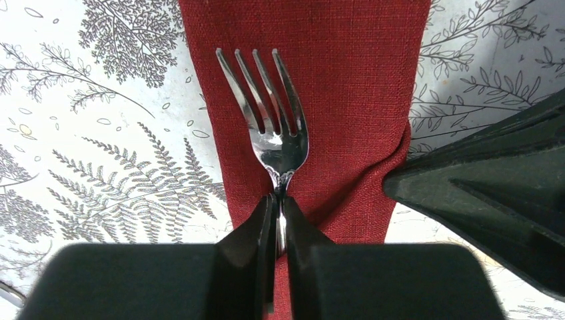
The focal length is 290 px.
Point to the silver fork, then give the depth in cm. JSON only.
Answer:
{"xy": [273, 137], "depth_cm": 12.8}

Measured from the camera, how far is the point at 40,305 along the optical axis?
30 millimetres

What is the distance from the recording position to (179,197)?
0.189m

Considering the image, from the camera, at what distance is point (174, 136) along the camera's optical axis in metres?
0.165

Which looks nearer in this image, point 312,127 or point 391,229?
point 312,127

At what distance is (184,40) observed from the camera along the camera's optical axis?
5.38 inches

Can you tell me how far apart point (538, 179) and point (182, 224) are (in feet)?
0.637

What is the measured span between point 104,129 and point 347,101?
0.466ft

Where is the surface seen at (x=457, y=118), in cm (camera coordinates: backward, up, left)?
(-13.6, 2.1, -8.3)

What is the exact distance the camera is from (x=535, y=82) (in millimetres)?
123

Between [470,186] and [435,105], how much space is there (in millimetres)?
41

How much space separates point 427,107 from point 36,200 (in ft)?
0.886

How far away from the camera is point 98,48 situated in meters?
0.145

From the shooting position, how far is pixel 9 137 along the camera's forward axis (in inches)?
7.25

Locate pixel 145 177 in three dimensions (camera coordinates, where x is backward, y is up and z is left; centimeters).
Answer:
(-18.4, -0.9, 8.9)

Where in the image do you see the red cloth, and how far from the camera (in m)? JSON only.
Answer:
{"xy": [347, 80], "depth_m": 0.130}

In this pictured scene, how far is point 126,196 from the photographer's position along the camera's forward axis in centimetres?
19.6

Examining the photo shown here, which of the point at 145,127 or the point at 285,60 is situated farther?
the point at 145,127

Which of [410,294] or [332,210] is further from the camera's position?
[332,210]
